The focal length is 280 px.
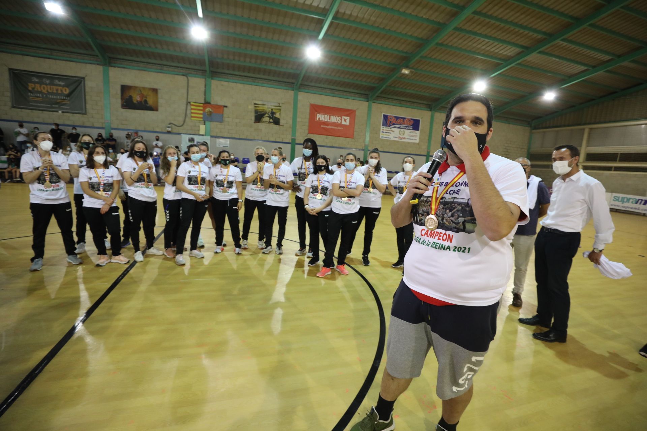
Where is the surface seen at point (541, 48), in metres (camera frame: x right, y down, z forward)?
(9.11, -6.98, 11.86)

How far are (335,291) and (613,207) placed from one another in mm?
19626

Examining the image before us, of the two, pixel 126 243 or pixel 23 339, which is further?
pixel 126 243

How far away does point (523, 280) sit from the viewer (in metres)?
3.67

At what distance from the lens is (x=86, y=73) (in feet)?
42.6

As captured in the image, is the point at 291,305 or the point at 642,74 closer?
the point at 291,305

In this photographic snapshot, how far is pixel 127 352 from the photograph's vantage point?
2314mm

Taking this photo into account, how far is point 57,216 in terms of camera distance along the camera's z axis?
150 inches

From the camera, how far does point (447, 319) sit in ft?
4.23

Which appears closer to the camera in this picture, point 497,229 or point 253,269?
point 497,229

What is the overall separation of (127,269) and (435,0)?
1216 cm

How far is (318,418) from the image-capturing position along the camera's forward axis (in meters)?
1.83

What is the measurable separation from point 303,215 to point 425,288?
3.62m

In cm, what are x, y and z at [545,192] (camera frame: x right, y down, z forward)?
(272, -28, 347)

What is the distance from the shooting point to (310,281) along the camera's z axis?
3.98m

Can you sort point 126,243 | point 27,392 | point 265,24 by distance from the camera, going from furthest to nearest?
point 265,24, point 126,243, point 27,392

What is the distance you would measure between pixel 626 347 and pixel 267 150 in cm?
1564

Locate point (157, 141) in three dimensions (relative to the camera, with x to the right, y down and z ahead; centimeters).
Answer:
(-812, -360, 1388)

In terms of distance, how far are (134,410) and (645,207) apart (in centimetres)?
2086

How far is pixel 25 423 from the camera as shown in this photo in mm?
1654

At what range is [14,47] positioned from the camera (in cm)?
1224

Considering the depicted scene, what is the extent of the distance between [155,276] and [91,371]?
5.93 feet

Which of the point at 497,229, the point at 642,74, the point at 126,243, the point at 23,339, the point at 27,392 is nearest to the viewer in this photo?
the point at 497,229
